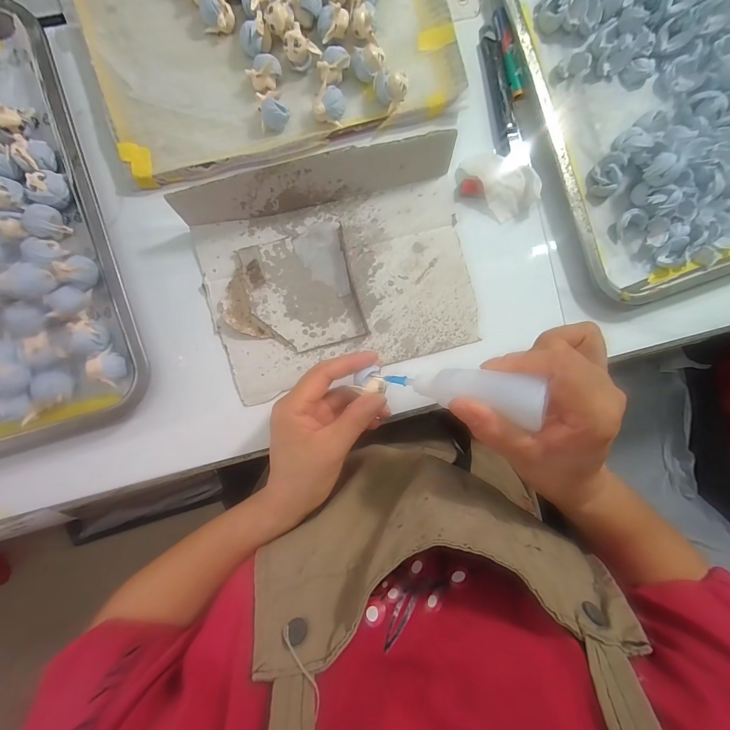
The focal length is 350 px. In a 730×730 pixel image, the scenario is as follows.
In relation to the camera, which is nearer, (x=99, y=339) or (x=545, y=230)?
(x=99, y=339)

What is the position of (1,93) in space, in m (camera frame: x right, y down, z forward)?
(-0.314, -0.235, 0.305)

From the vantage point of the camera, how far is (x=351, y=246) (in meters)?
0.323

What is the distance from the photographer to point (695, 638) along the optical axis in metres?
0.217

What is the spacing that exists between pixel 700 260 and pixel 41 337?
581 mm

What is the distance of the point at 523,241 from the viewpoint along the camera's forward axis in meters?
0.338

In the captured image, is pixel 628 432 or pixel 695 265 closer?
pixel 695 265

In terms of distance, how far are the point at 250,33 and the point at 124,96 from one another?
121mm

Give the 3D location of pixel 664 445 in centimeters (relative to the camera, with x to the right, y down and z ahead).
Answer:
(59.8, 16.1, 70.4)

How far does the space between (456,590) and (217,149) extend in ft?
1.287

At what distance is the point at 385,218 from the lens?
323mm

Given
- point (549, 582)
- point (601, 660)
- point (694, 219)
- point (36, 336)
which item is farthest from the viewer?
point (694, 219)

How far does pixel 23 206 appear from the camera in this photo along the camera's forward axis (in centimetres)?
28.5

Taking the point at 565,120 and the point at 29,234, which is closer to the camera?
the point at 29,234

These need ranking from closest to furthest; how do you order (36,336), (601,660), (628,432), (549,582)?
(601,660) → (549,582) → (36,336) → (628,432)

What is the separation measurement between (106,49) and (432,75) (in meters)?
0.284

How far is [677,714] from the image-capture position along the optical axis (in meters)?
0.161

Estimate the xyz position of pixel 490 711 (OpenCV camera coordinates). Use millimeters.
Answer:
(61, 170, 173)

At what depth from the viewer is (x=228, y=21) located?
30.0 centimetres

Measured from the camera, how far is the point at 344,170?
289mm

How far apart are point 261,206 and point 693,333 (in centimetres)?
42.7

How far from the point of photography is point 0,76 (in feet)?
0.999

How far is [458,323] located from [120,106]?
35.1 cm
